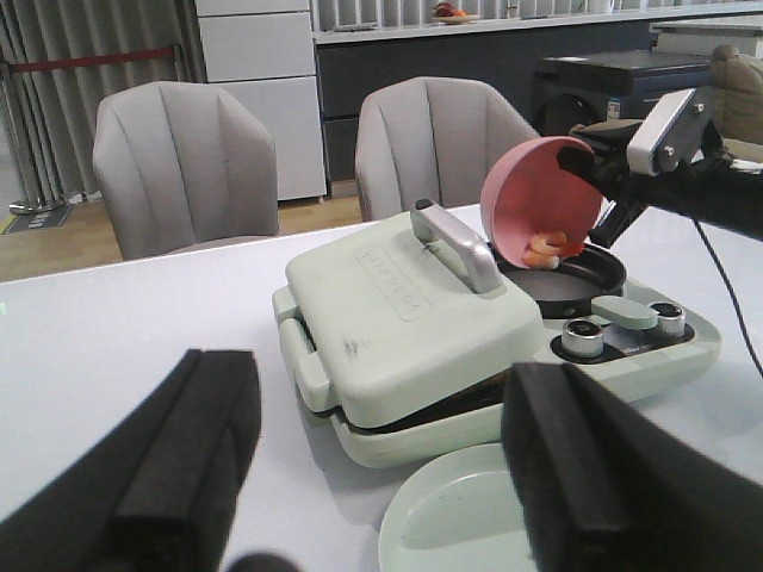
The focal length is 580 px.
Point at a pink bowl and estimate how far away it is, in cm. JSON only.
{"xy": [531, 197], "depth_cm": 60.5}
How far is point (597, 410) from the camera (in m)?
0.092
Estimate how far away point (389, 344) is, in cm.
43.7
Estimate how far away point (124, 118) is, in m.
1.594
